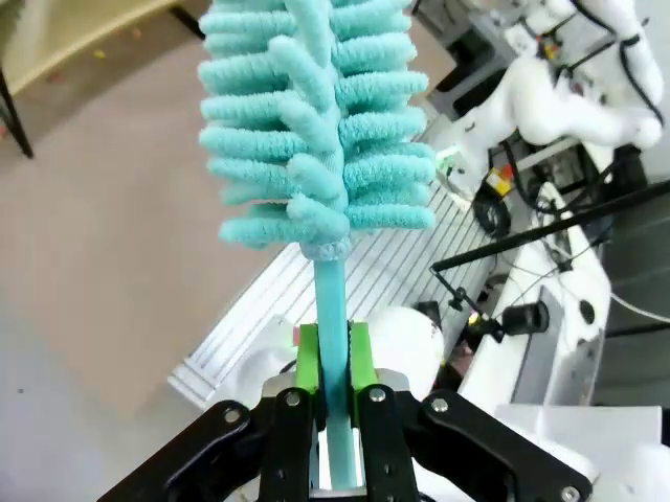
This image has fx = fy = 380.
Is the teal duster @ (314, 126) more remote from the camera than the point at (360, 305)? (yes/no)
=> no
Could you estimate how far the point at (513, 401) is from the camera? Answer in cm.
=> 89.0cm
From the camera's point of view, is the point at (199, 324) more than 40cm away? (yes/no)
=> yes
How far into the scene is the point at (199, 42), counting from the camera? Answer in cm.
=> 64.7cm
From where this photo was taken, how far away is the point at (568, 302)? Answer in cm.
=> 118.0cm
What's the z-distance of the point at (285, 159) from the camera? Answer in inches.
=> 3.9in
